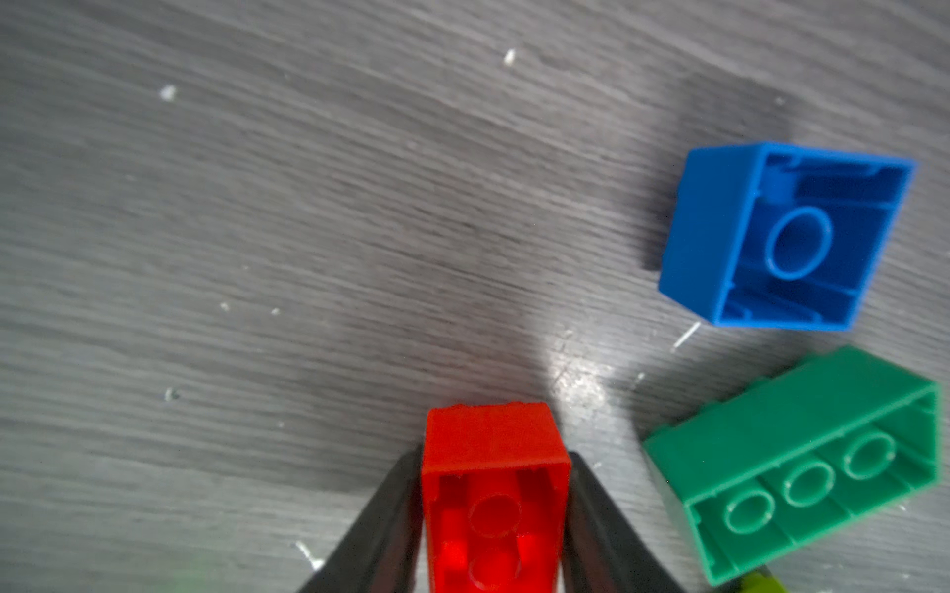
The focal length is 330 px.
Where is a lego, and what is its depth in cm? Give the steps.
Position in the image: (783, 217)
Edge pixels: (774, 327), (796, 146)
Span in pixels = √((796 - 774)² + (327 - 146)²) = 182 px
Real span ≈ 3.2 cm
Distance from the camera = focal length · real span / span in pixels = 330 · 3.2 / 182 = 5.8 cm
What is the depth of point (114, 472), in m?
0.085
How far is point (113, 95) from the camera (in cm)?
6.3
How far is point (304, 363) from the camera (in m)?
0.082
